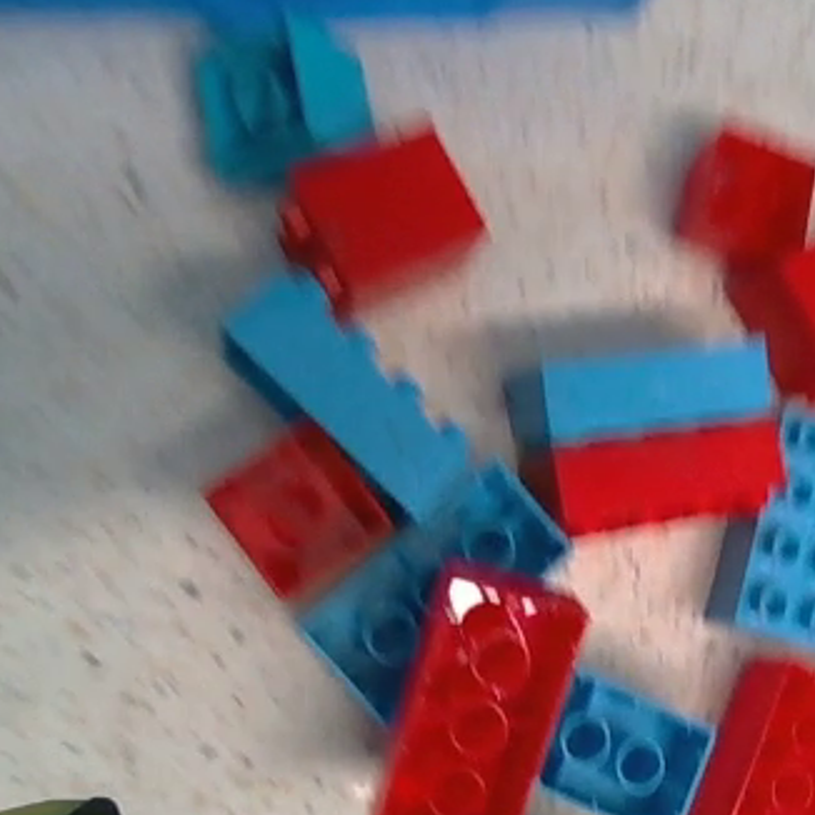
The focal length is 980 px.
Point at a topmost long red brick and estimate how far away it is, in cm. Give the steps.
Position in the image: (478, 716)
Endpoints: (403, 698), (549, 743)
Size in the image = sqrt((549 - 403)^2 + (743 - 698)^2) = 153 px
Actual size: about 3.4 cm
Distance from the camera = focal length * actual size / size in the image = 980 * 3.4 / 153 = 21.8 cm
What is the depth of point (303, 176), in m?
0.229
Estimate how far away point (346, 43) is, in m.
0.242
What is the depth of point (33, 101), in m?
0.242
